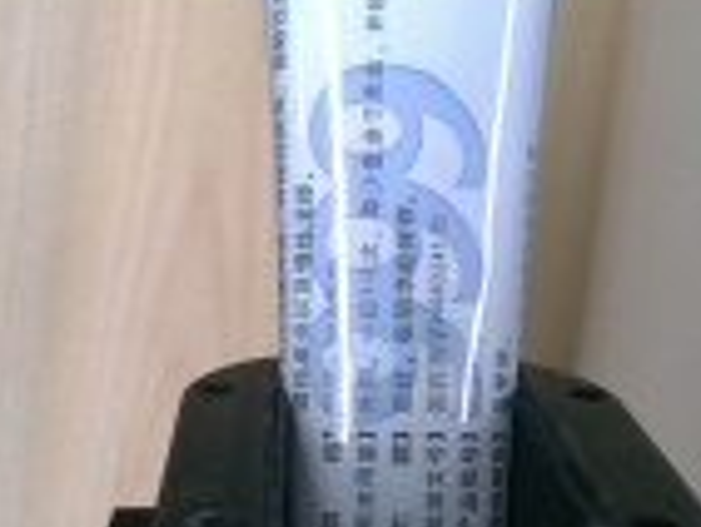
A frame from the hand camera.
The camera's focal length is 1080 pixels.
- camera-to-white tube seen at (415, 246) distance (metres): 0.089
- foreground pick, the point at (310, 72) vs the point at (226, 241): point at (310, 72)
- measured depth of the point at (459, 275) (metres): 0.090
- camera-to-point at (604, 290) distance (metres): 0.263
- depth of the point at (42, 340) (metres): 0.253
